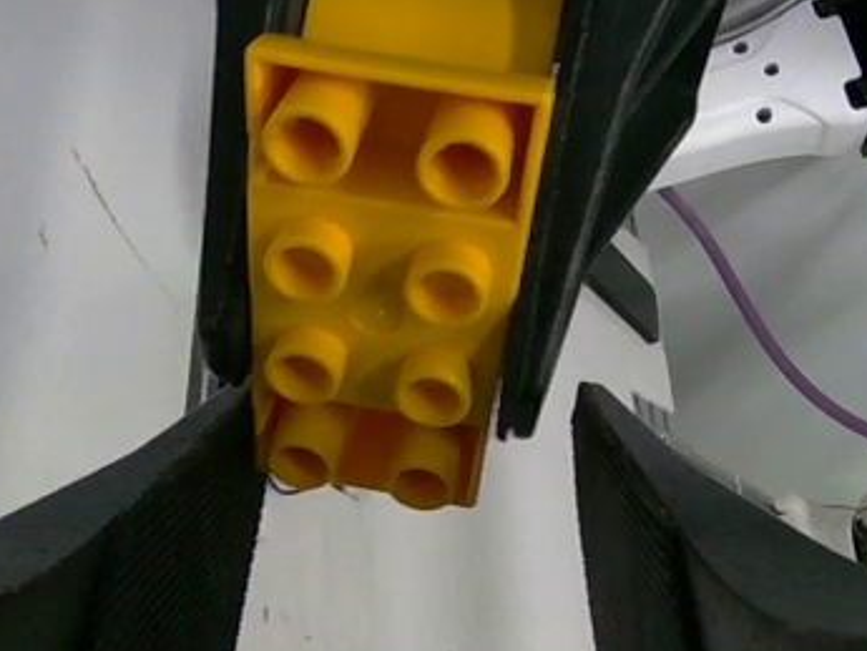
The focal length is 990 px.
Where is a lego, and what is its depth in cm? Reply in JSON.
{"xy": [395, 116], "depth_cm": 11.2}
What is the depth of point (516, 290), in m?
0.116
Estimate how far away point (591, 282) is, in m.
0.940
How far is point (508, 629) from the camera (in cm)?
65.2
